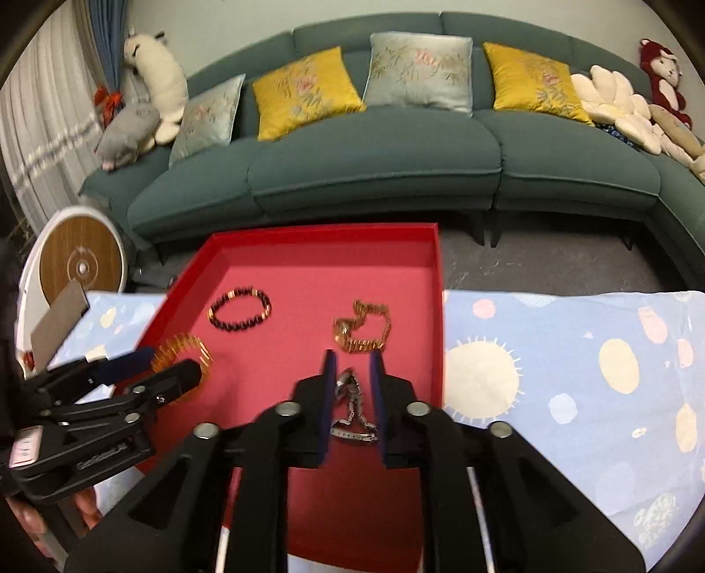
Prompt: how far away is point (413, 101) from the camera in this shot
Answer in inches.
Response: 31.6

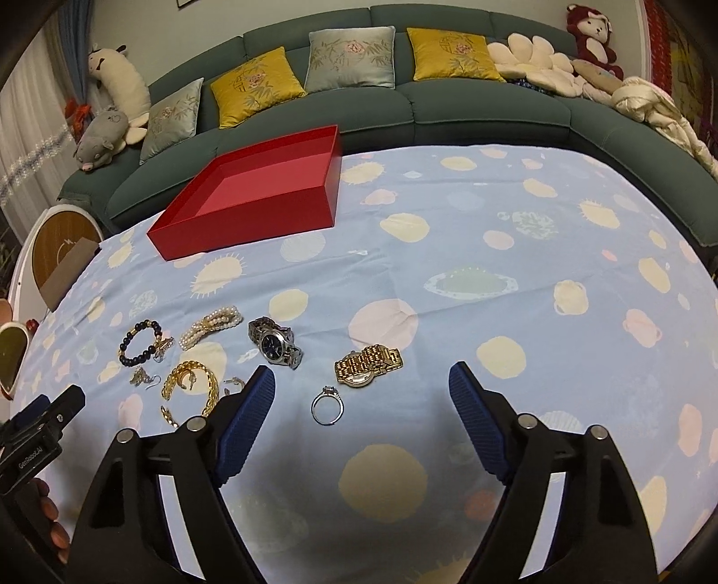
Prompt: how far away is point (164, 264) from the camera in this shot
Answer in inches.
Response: 11.8

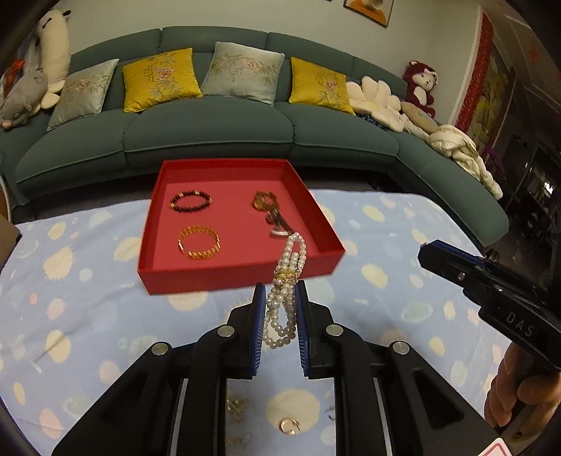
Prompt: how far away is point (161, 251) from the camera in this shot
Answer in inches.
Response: 10.3

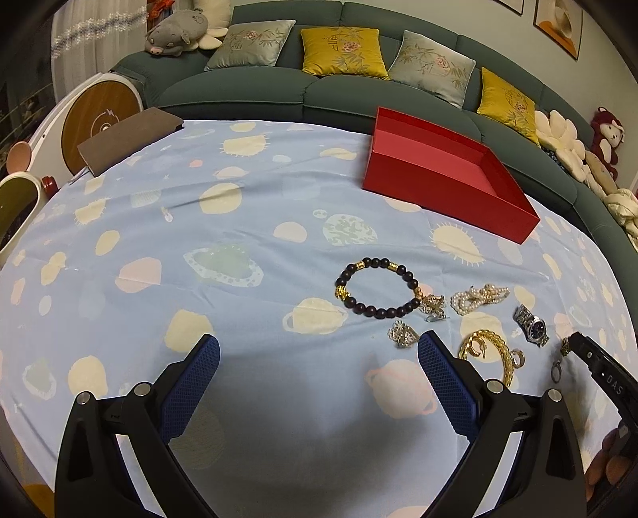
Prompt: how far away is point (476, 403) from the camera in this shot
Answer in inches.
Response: 2.3

